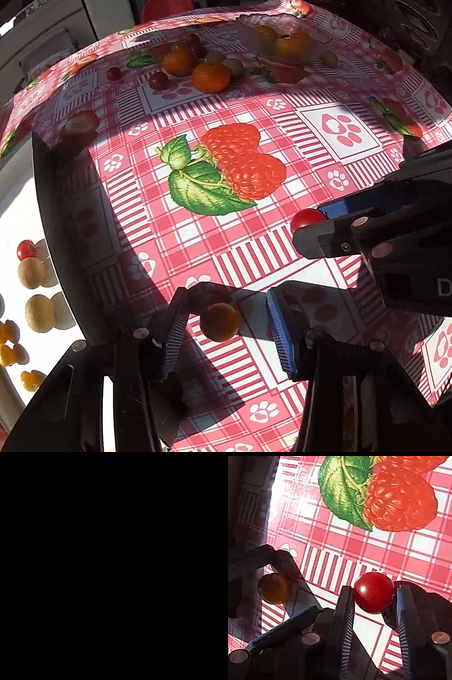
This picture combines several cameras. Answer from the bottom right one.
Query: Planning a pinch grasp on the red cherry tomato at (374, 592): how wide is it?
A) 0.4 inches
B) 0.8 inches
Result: B) 0.8 inches
